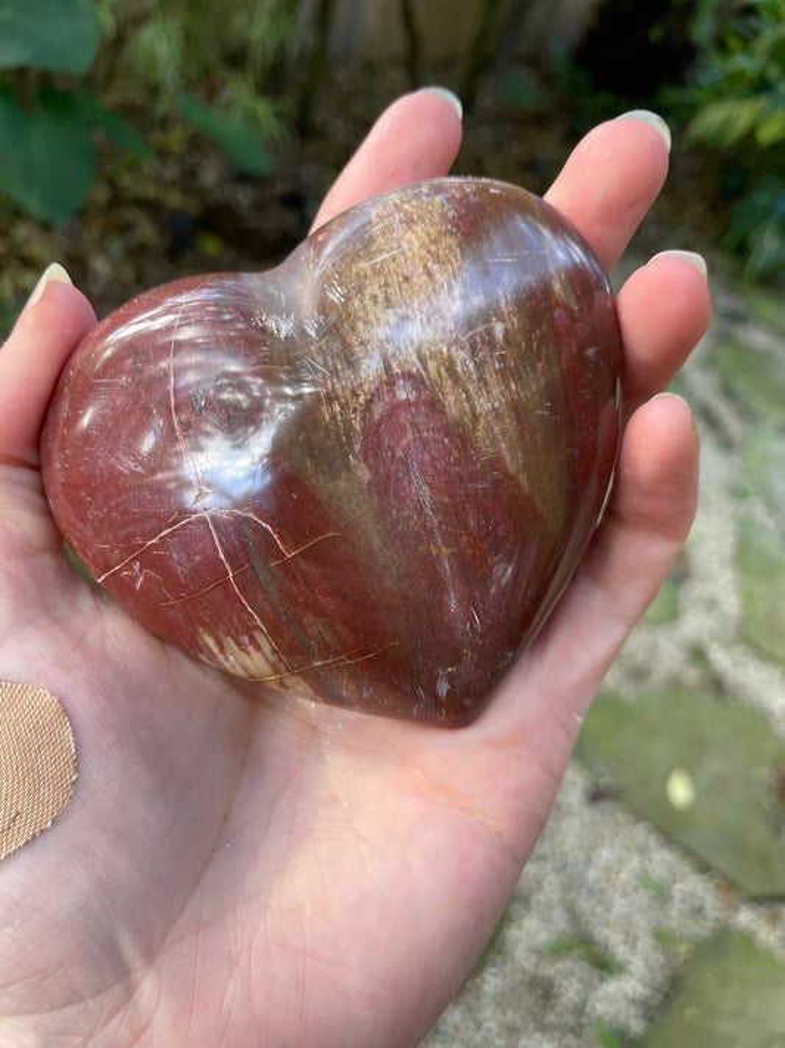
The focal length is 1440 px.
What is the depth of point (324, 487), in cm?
22.3
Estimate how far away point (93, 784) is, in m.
0.222
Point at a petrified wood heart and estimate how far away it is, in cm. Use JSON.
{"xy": [352, 448], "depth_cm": 22.3}
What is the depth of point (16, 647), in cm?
22.5
